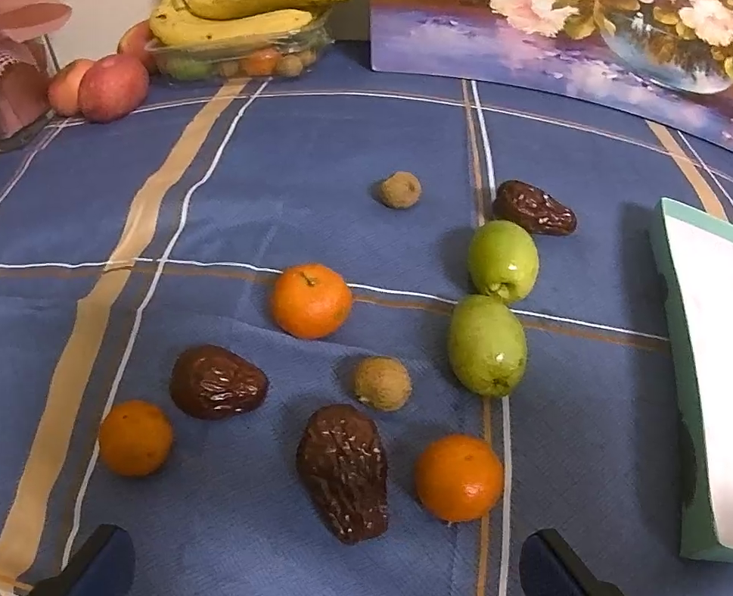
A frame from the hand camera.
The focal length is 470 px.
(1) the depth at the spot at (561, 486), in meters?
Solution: 0.186 meters
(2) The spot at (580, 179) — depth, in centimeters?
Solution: 32.3 centimeters
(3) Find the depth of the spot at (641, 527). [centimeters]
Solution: 17.2 centimeters
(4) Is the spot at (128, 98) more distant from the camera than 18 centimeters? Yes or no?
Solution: yes
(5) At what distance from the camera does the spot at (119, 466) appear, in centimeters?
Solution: 17.1 centimeters
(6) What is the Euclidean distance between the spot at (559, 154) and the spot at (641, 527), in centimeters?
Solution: 28.0 centimeters
